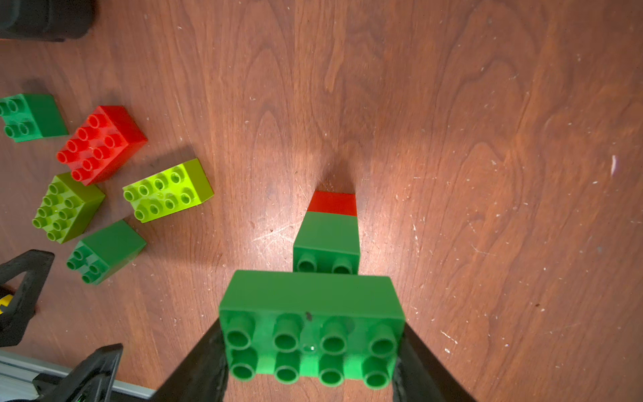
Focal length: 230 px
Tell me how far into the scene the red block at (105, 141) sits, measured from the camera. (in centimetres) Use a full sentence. The distance between the camera and the red block at (105, 141) comes out to 16.8 centimeters.
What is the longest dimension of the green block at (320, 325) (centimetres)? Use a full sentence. The true length of the green block at (320, 325), not its pixel size, is 6.2 centimeters.
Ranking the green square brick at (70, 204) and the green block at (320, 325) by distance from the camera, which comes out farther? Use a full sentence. From the camera's viewpoint, the farther of the green square brick at (70, 204) and the green block at (320, 325) is the green square brick.
